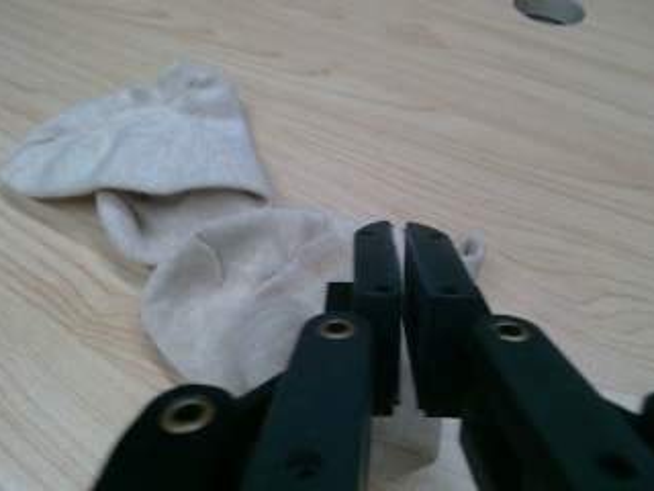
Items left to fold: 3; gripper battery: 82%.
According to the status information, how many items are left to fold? 3 items
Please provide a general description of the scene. Pale, crumpled fabric lies on a light surface with a wood-grain pattern. The black jaws of a gripper extend from the bottom of the view over part of the fabric. A round hole is visible in the surface near the upper right.
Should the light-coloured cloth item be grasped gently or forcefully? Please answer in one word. Gently
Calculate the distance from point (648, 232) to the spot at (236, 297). 17.2 centimeters
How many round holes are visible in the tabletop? There is one round hole visible in the tabletop.
